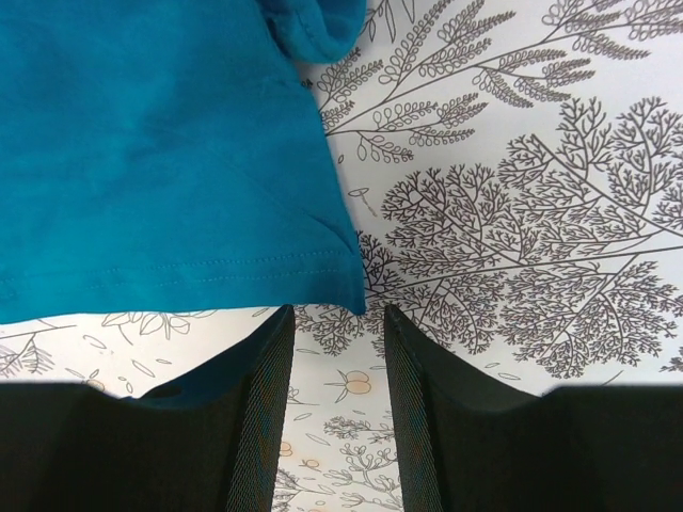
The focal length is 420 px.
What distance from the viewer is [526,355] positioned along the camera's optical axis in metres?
0.161

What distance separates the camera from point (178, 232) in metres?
0.148

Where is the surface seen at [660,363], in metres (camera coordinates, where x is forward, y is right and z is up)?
(0.155, 0.119, -0.038)

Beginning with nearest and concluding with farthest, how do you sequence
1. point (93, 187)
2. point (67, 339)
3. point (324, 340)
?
point (93, 187) < point (324, 340) < point (67, 339)

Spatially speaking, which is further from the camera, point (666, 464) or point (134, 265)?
point (134, 265)

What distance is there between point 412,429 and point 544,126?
8.8cm

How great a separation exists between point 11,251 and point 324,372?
5.26 inches

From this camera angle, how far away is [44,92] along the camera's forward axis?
0.347ft

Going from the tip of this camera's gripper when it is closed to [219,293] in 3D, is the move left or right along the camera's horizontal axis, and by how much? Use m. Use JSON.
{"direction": "left", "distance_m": 0.046}

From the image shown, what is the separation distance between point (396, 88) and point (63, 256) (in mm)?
139

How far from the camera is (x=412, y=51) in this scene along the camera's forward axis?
109 mm

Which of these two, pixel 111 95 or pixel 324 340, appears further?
pixel 324 340

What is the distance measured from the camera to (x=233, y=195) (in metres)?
0.137

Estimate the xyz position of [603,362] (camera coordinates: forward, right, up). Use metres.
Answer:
(0.158, 0.100, -0.039)

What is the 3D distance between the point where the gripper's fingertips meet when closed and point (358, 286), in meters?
0.012

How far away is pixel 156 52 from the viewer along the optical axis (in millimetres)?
90

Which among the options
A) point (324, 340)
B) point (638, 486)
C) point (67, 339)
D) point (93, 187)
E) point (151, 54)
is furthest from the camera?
point (67, 339)

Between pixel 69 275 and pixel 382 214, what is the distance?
0.127 meters

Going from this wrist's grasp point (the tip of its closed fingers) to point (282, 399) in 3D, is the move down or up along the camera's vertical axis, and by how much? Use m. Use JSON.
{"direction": "down", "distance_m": 0.020}

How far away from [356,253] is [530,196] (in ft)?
0.187

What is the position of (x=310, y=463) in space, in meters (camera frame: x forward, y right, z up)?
(0.223, -0.017, -0.108)

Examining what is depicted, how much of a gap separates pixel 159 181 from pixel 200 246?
2.6cm

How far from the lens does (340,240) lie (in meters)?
0.141

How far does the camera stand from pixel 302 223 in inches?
5.50

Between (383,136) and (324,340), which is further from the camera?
(324,340)

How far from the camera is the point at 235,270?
154mm

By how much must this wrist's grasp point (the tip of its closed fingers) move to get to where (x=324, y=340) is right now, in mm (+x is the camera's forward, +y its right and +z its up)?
(21, -6, -13)
